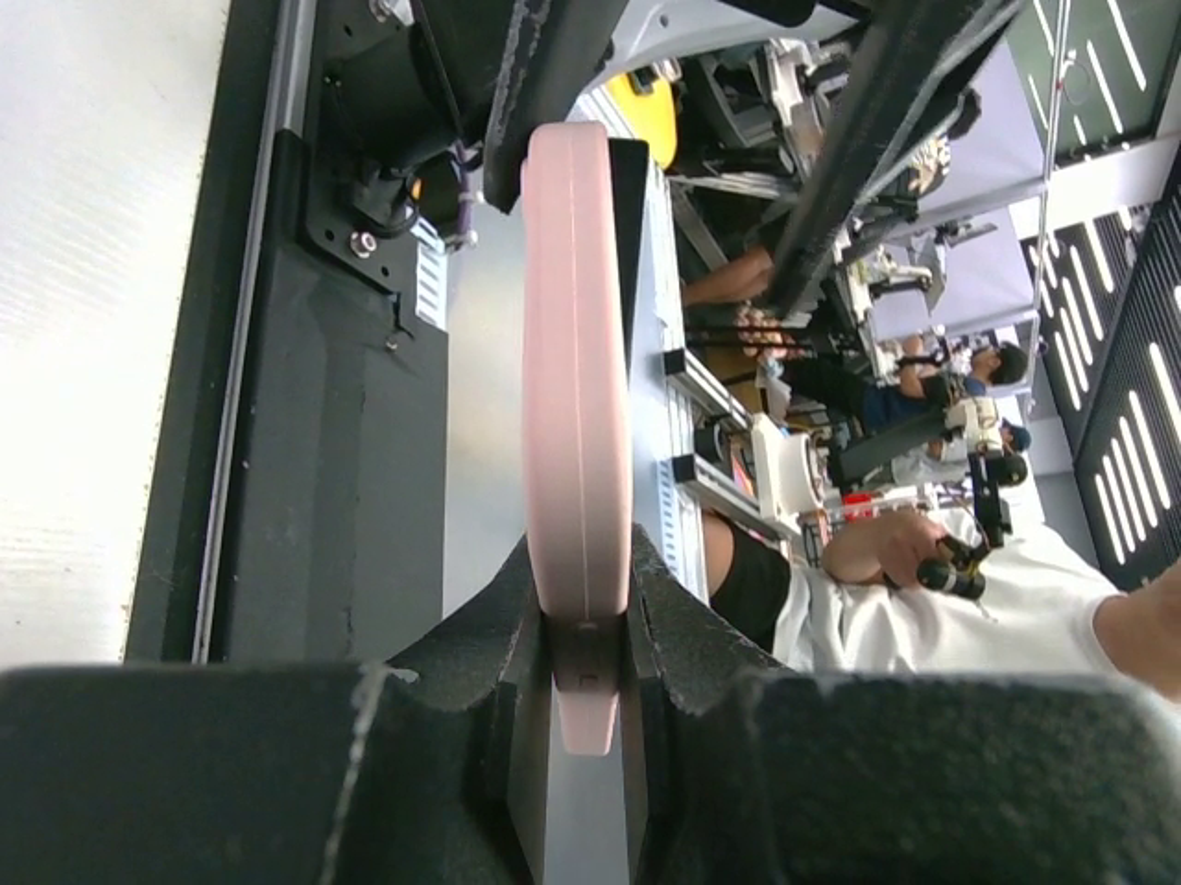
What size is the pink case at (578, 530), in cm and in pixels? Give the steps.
True span ~ 10.5 cm
Opposite edges: (576, 124), (580, 753)
Span in the image = sqrt((580 - 576)**2 + (753 - 124)**2) = 629 px
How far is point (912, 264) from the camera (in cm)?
374.6
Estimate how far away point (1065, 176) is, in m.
4.281
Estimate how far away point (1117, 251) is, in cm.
461.2
